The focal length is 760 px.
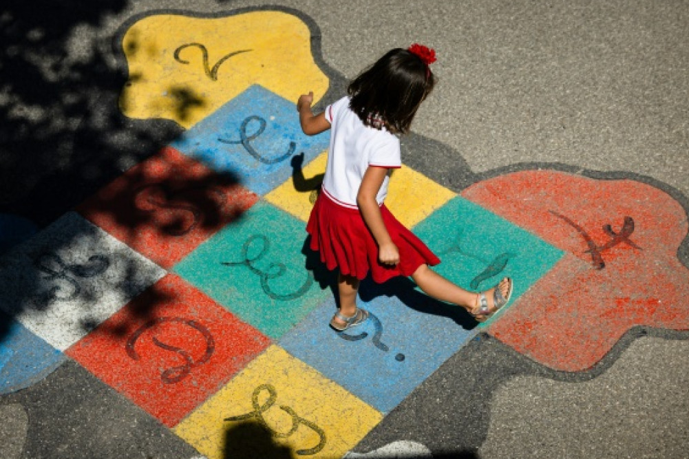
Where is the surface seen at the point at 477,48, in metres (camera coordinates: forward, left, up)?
(5.94, -1.04, 1.42)

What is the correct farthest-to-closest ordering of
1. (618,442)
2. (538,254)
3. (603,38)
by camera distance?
(603,38), (538,254), (618,442)

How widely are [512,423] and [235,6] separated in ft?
13.8

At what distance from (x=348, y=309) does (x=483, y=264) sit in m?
0.91

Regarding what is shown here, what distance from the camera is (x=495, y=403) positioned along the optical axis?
3.94 m

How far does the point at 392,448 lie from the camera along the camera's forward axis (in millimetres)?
3786

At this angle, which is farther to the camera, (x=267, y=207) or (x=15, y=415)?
(x=267, y=207)

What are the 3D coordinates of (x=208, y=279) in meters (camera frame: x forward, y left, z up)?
(4.53, 0.81, -0.30)

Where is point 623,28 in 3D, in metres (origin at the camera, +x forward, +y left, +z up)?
(6.07, -2.24, 1.62)

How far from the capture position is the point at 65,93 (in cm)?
572

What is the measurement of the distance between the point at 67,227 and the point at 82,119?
1.07 m

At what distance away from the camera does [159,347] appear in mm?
4236

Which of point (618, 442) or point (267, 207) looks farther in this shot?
point (267, 207)

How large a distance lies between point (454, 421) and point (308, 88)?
9.22 feet

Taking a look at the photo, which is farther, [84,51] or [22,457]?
[84,51]

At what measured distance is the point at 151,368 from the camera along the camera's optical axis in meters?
4.14

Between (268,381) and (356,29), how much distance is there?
3.24 meters

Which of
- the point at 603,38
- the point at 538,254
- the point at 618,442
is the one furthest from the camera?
the point at 603,38

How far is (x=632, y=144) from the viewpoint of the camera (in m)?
5.19

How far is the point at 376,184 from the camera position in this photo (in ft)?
10.9

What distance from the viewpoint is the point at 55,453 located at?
12.7 feet

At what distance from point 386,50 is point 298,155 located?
130 centimetres

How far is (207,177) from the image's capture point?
5.07 m
